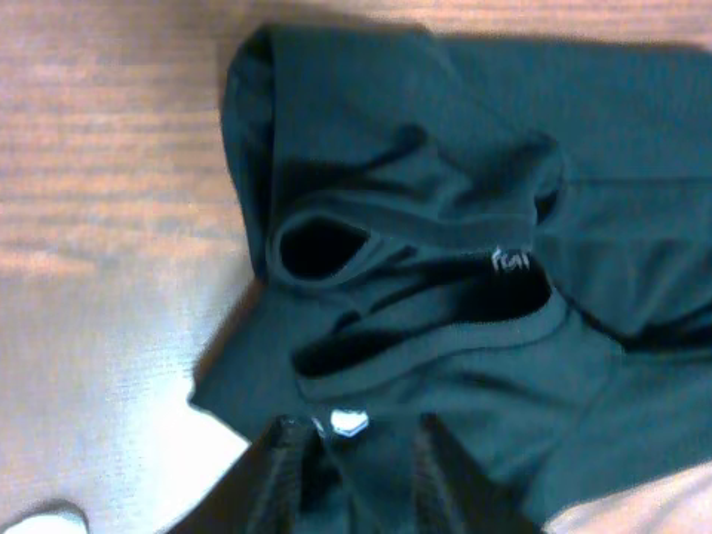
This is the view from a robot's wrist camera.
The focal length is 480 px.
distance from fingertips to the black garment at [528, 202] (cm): 17.8
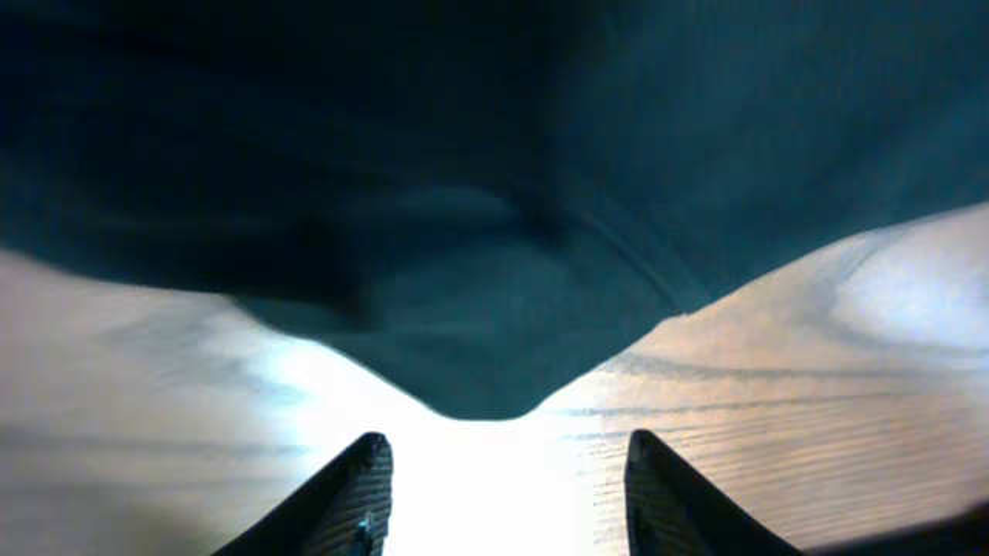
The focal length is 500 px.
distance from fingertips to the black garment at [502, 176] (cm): 7.1
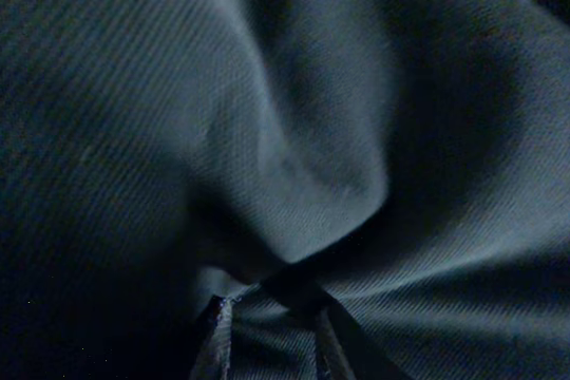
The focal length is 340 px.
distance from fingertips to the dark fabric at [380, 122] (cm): 6.2
